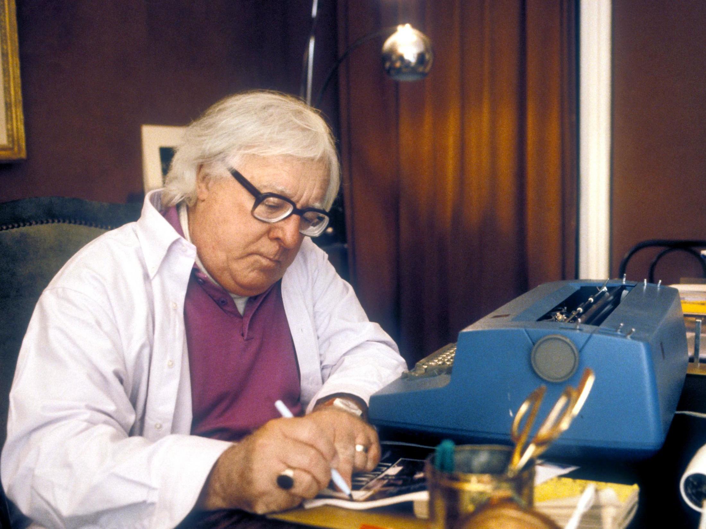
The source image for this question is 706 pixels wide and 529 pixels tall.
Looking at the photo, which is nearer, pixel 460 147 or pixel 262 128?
pixel 262 128

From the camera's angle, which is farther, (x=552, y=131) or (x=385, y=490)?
(x=552, y=131)

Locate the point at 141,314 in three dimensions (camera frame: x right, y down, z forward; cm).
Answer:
(-37, 9, 110)

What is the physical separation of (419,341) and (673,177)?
4.60ft

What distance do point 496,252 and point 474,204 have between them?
251 mm

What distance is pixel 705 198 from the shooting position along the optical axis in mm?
2773

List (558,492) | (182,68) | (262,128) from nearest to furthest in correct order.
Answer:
(558,492) → (262,128) → (182,68)

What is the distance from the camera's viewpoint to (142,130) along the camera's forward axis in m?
2.38

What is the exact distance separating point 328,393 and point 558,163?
2016 millimetres

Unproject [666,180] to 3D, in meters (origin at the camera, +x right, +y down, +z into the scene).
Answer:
(1.41, -0.38, 2.84)

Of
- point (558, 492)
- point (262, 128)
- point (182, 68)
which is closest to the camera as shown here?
point (558, 492)

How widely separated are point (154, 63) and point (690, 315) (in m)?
2.05

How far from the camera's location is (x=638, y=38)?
9.30 ft

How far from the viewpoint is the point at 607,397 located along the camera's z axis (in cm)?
79

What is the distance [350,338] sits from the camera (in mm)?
1454

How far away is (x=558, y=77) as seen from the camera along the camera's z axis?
2.78 meters

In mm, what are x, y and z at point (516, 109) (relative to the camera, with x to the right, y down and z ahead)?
(743, -705, 2879)

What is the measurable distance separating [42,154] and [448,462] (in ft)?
6.13

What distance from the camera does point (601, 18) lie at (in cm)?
287

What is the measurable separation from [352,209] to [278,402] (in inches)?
102

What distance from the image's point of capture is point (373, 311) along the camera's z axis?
10.9 ft

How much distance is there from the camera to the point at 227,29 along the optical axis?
9.52 ft

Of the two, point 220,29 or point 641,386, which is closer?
point 641,386
